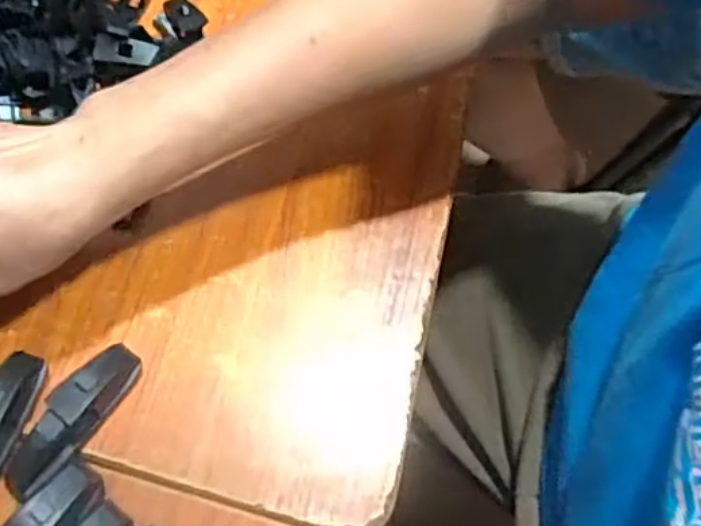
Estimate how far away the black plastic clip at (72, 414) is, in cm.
34.6
